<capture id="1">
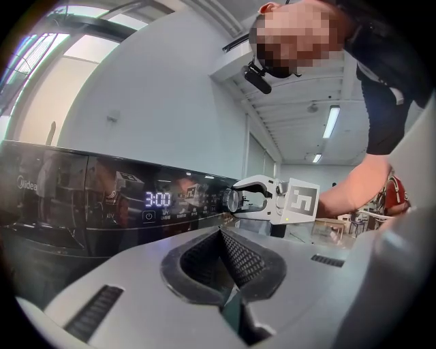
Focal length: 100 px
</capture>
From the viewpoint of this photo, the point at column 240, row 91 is 1.7 m away.
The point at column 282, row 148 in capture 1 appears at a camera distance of 3.8 m.
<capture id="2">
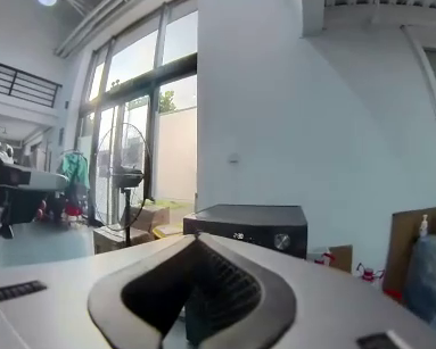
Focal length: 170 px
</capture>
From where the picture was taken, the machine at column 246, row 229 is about 0.8 m away.
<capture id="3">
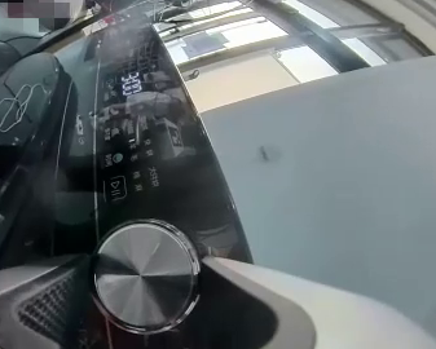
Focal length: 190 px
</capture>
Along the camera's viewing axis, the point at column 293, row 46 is 2.1 m out.
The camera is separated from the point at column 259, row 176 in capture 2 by 1.5 m.
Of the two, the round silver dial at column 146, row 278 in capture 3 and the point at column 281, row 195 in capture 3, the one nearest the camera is the round silver dial at column 146, row 278 in capture 3.
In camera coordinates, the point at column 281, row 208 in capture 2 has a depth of 1.1 m.
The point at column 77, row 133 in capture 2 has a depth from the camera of 3.6 m.
